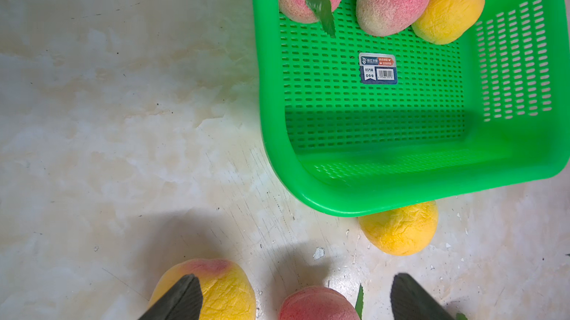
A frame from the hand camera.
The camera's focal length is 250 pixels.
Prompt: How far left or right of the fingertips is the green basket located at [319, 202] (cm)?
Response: Right by 1.7 cm.

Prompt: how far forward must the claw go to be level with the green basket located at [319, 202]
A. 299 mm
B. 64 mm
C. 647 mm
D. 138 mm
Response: B. 64 mm

